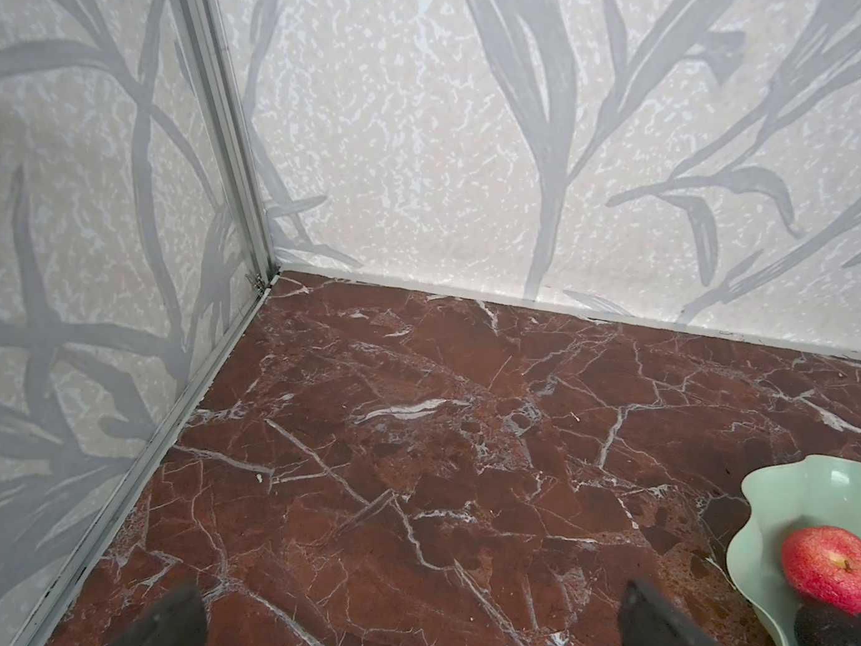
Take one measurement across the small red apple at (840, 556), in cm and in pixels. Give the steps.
Actual size ≈ 5.6 cm
Edge pixels: (823, 601), (850, 532)
Apparent size = √((850 - 823)² + (601 - 532)²) = 74 px
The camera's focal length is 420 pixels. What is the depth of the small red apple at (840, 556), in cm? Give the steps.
Depth = focal length × actual size / apparent size = 420 × 5.6 / 74 = 31.8 cm
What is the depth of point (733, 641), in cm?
31.9
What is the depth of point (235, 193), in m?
0.53
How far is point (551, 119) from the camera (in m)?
0.44
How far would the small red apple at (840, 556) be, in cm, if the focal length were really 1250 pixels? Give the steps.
Depth = focal length × actual size / apparent size = 1250 × 5.6 / 74 = 94.6 cm
